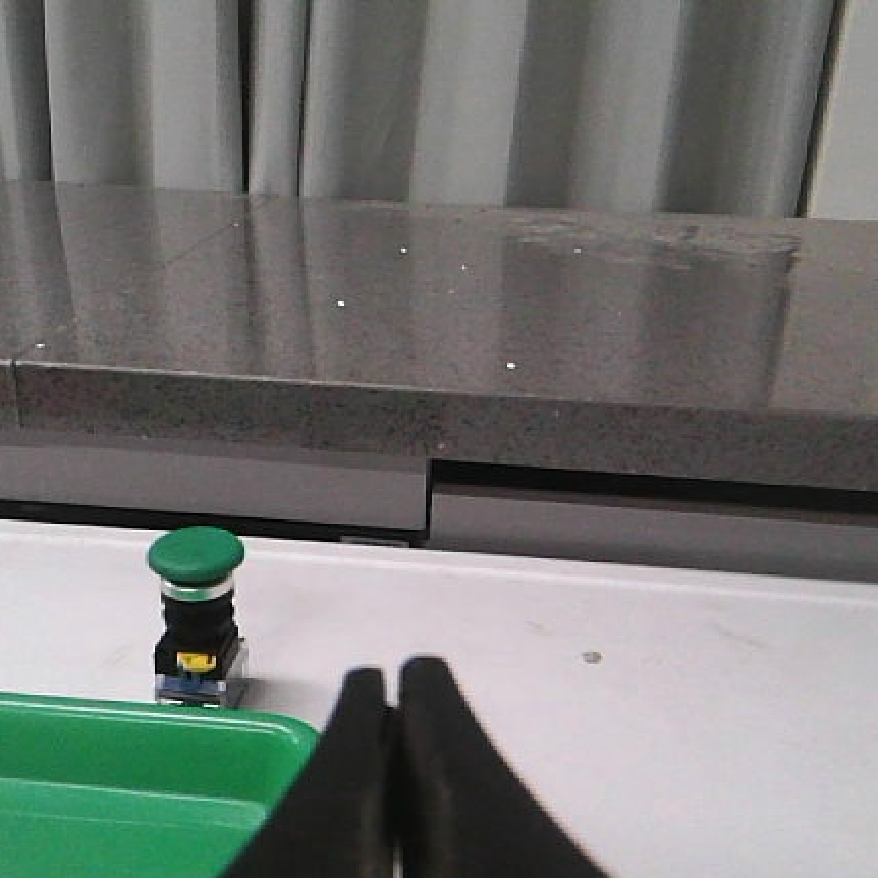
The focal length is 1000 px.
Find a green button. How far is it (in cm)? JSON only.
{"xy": [196, 555], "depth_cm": 39.6}
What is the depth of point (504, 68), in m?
0.920
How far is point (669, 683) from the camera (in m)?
0.454
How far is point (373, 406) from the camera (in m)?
0.524
